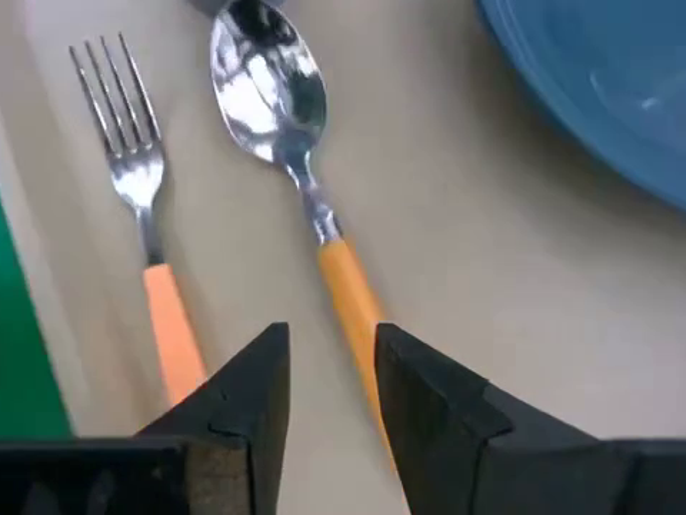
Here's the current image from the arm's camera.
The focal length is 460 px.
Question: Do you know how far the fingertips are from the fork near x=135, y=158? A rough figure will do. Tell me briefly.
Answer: About 5 inches from the fork near x=135, y=158.

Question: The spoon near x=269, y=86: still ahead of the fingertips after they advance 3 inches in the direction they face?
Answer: yes

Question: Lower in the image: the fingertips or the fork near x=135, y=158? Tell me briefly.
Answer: The fingertips are lower in the image.

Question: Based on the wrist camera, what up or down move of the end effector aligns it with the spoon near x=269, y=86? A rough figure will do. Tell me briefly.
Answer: 2 inches up in the wrist view.

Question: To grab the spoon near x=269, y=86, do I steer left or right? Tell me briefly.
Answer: The spoon near x=269, y=86? left.

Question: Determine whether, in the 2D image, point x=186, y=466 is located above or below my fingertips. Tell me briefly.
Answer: In the 2D image, point x=186, y=466 is below the fingertips.

